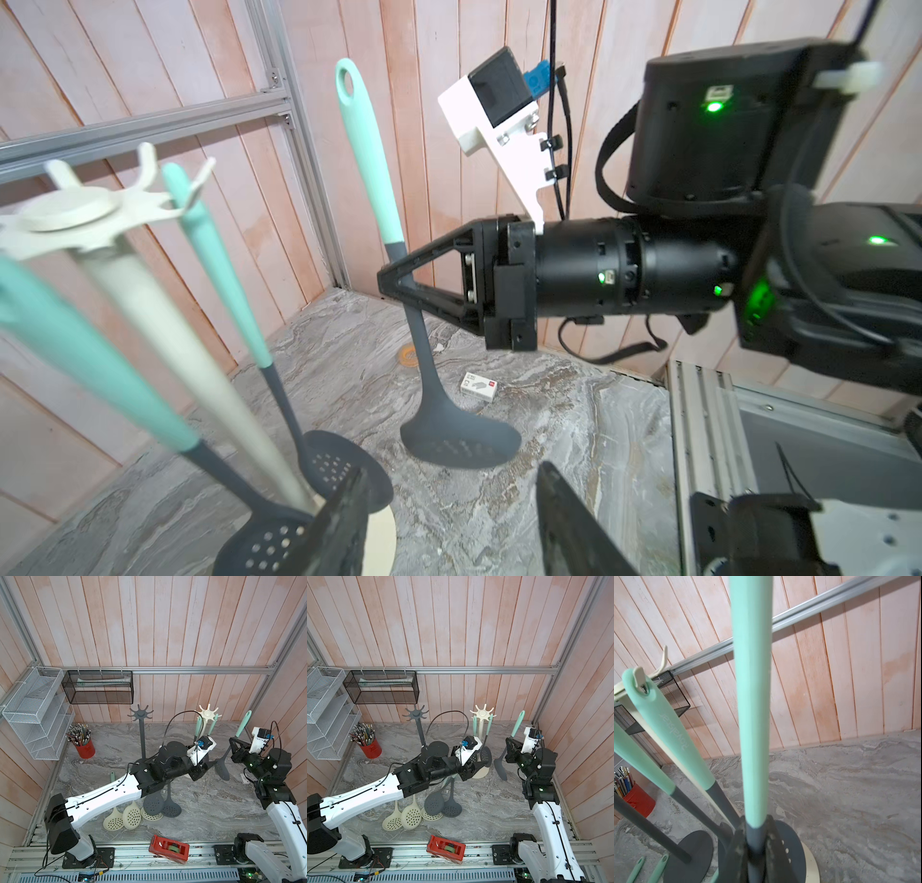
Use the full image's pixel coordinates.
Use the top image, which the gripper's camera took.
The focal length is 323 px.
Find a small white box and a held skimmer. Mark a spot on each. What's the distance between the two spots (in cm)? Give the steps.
Small white box: at (479, 386), depth ≈ 52.6 cm
Held skimmer: at (371, 164), depth ≈ 18.8 cm
Difference across the image ≈ 23.2 cm
Depth difference = 52.6 - 18.8 = 33.8 cm
Straight-line distance = √(difference across the image² + depth difference²) = √(23.2² + 33.8²) = 41.0 cm
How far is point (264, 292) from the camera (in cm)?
64.0
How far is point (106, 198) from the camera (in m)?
0.124
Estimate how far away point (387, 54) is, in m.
0.497
